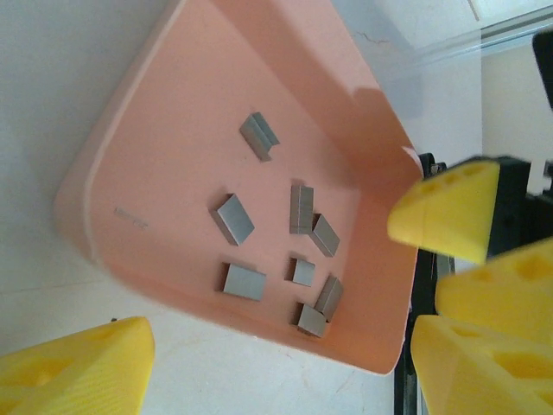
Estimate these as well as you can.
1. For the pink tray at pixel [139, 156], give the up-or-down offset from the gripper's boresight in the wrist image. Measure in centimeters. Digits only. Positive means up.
3.6
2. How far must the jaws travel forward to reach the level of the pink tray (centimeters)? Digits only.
4.7
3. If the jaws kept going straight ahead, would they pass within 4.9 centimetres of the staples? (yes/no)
Yes.
